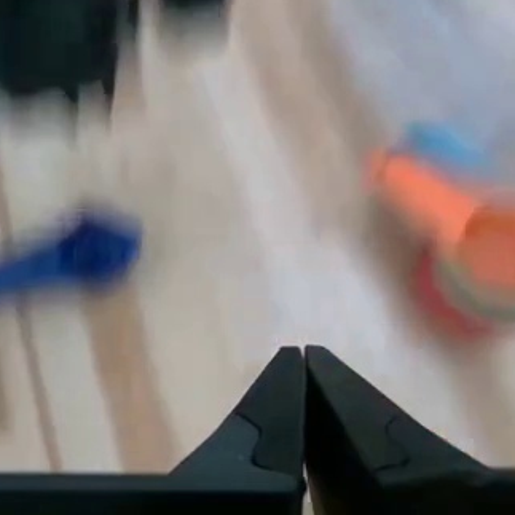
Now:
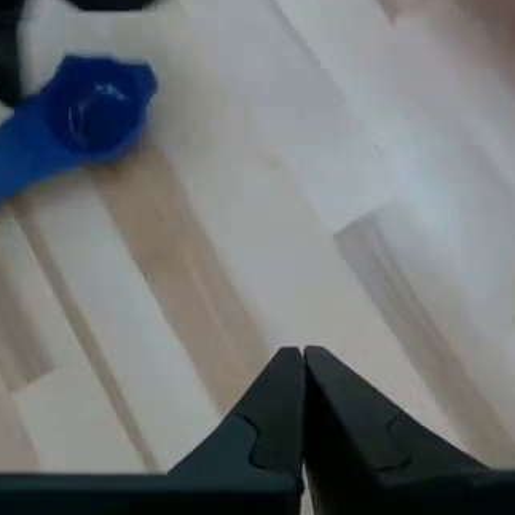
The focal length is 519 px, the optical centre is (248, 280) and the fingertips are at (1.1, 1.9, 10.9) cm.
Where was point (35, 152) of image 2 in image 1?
[45, 264]
